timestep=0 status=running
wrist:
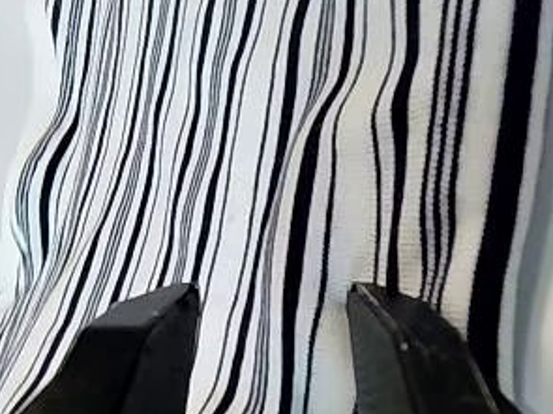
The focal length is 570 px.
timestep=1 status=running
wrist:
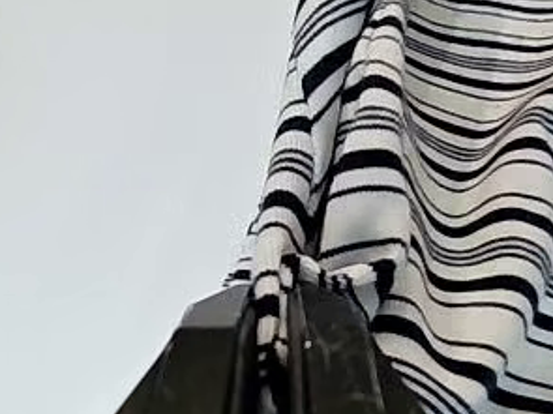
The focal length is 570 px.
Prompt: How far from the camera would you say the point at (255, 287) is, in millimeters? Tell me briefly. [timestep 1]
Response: Its depth is about 91 mm.

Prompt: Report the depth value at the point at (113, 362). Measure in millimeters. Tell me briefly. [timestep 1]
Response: Looks like 208 mm.

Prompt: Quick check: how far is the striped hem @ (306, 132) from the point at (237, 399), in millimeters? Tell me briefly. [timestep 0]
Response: About 60 mm.

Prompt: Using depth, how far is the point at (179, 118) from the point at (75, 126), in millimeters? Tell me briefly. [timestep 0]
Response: I'd say 101 mm.

